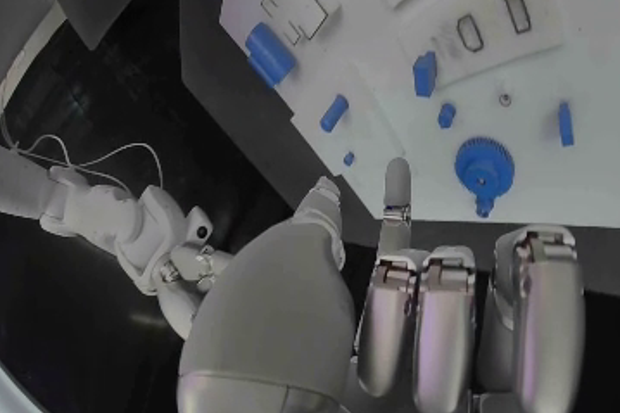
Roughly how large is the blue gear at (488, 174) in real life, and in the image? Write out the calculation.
Real size ≈ 5.6 cm
Edge pixels: (469, 138), (500, 196)
Apparent size = √((500 − 469)² + (196 − 138)²) = 66 px
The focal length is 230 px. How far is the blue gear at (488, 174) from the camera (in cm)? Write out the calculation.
Distance = focal length × real size / apparent size = 230 × 5.6 / 66 = 19.5 cm
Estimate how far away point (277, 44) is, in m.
0.225
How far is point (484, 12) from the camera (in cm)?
11.0
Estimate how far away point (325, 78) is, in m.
0.247
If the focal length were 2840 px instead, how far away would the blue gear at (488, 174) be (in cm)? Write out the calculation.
Distance = focal length × real size / apparent size = 2840 × 5.6 / 66 = 241.0 cm
